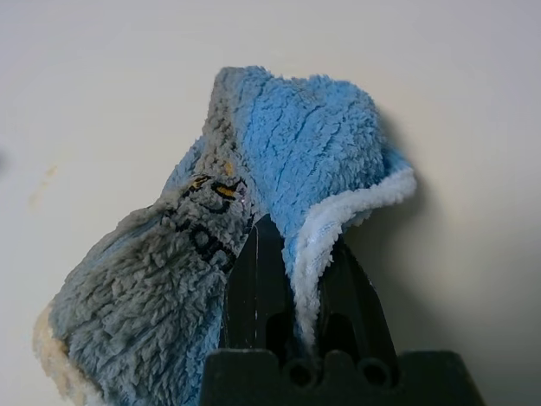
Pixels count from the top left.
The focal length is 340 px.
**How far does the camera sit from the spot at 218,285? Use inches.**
It's roughly 4.4 inches from the lens.

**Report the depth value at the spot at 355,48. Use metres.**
About 0.178 metres.

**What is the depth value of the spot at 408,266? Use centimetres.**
12.9 centimetres or so.

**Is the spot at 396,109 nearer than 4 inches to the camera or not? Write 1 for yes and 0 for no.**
0

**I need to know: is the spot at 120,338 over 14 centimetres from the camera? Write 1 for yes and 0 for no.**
0

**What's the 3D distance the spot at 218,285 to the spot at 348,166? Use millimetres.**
My estimate is 57 millimetres.

